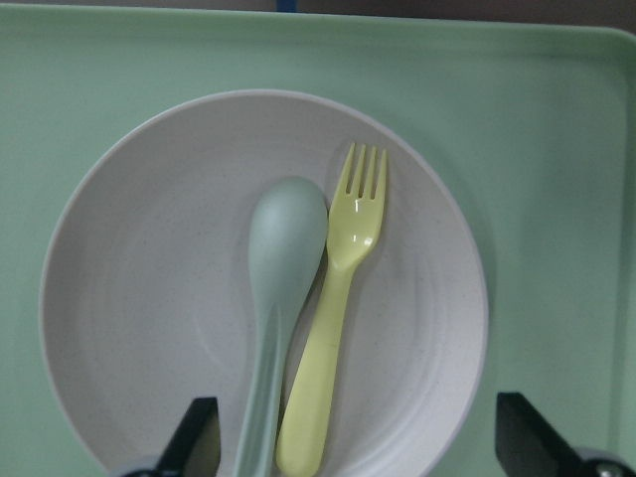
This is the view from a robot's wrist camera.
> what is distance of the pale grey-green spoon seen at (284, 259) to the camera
21.2cm.
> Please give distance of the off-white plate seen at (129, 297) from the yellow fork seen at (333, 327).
10.3cm.
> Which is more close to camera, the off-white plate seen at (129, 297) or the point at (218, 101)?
The point at (218, 101).
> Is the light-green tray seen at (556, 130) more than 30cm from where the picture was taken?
No.
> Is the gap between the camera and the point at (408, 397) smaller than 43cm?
Yes.
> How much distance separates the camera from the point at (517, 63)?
22.6cm.
